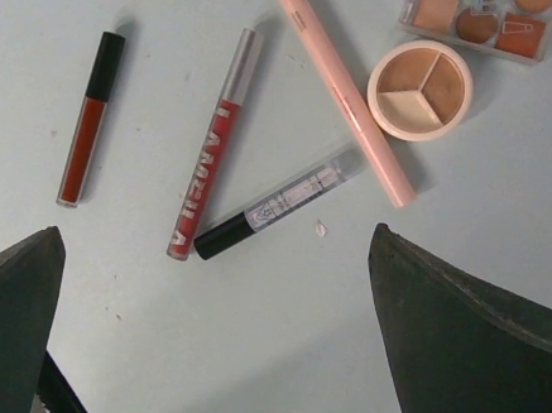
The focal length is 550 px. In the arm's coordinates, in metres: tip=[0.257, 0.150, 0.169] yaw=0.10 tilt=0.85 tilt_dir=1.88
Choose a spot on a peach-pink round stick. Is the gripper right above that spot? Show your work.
Peach-pink round stick: at (346, 96)
Spot straight below the gripper: (278, 192)
Offset right in the image ≈ 0.034 m
Offset up in the image ≈ 0.051 m
Image right, in the arm's axes = (cos(yaw), sin(yaw)) = (cos(0.10), sin(0.10)) = (0.995, 0.100)
Image up, in the arm's axes = (-sin(yaw), cos(yaw)) = (-0.100, 0.995)
Move = offset right * image right + offset up * image up = 0.034 * (0.995, 0.100) + 0.051 * (-0.100, 0.995) = (0.029, 0.054) m
New position = tip + move = (0.257, 0.150) + (0.029, 0.054) = (0.286, 0.204) m
Distance to move = sqrt(0.029^2 + 0.054^2) = 0.061 m
Lined up (within 0.02 m)? 0.061 >= 0.02, so no
